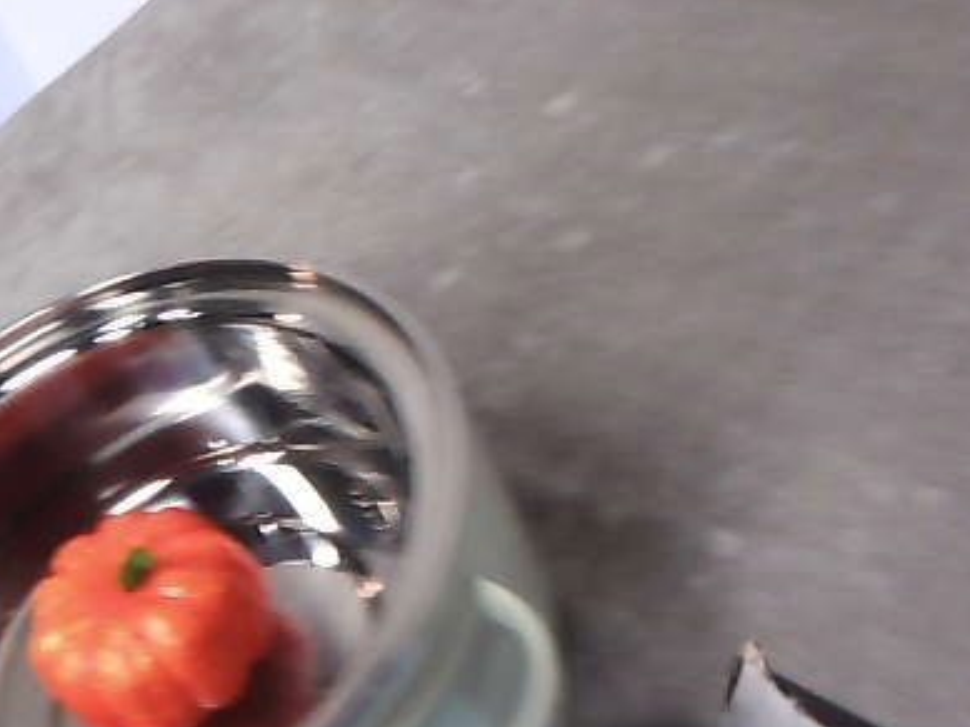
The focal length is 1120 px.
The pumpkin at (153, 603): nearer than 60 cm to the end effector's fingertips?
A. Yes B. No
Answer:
A. Yes
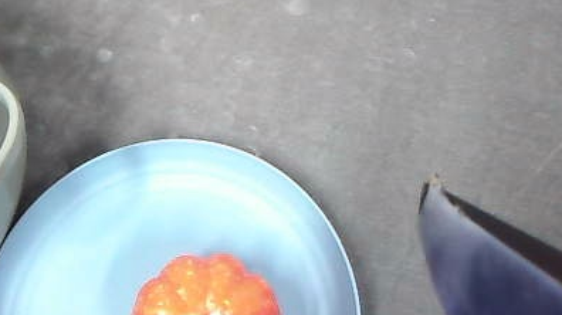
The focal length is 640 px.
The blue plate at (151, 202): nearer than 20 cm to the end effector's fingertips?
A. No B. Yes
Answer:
A. No
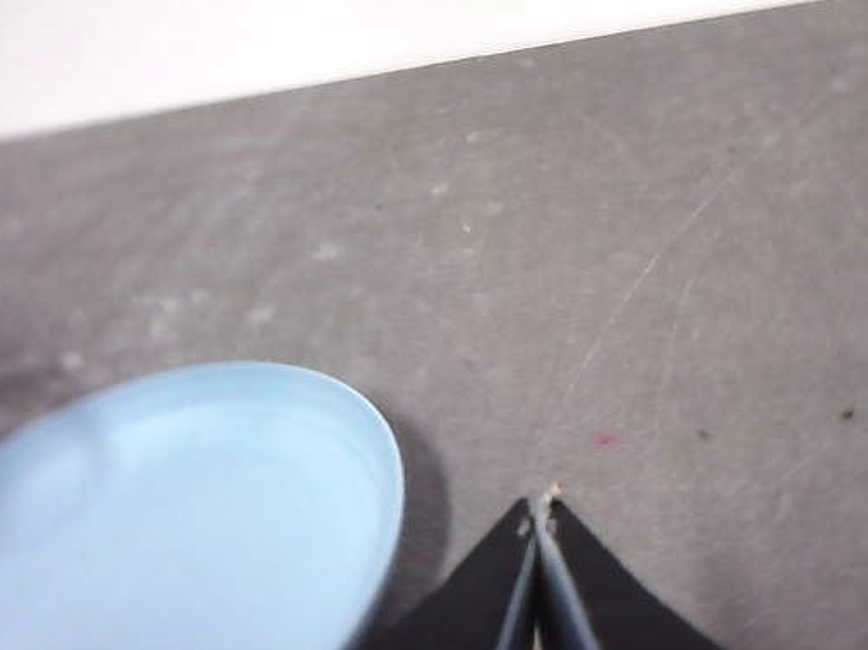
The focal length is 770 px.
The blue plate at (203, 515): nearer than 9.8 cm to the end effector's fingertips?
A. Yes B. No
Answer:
B. No
